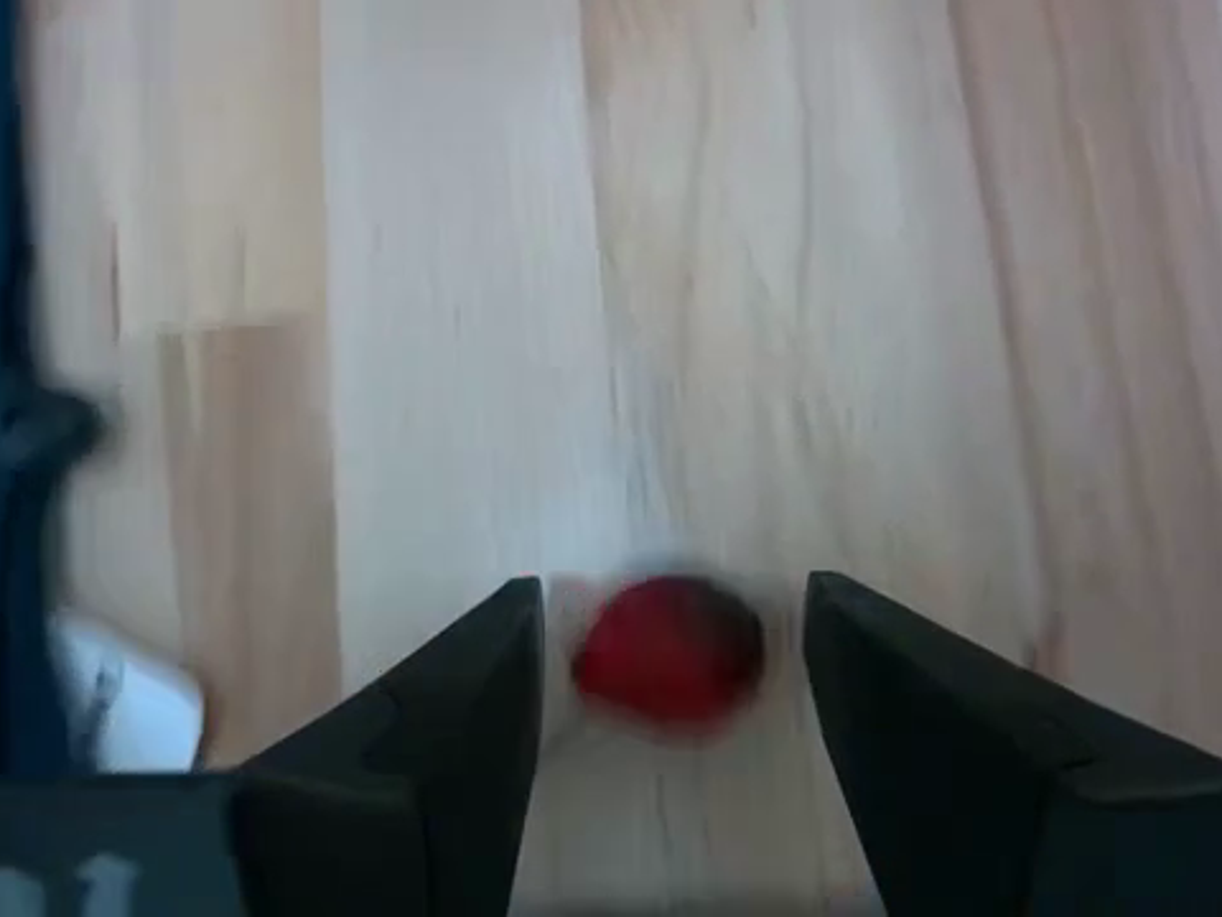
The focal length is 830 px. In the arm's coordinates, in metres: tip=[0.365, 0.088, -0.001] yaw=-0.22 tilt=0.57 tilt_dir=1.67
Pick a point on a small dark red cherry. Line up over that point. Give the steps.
Small dark red cherry: pixel (668, 648)
Spot straight below the gripper: (670, 610)
Error right in the image: about 0.001 m
Error up in the image: about -0.005 m
Image right, in the arm's axes = (cos(yaw), sin(yaw)) = (cos(-0.22), sin(-0.22)) = (0.976, -0.218)
Image up, in the arm's axes = (-sin(yaw), cos(yaw)) = (0.218, 0.976)
Move = error right * image right + error up * image up = 0.001 * (0.976, -0.218) + (-0.005) * (0.218, 0.976) = (0.000, -0.005) m
Goal = tip + move = (0.365, 0.088) + (0.000, -0.005) = (0.365, 0.083) m
Length of the move = sqrt(0.000^2 + (-0.005)^2) = 0.005 m
Already lined up (within 0.02 m)? 0.005 < 0.02, so yes
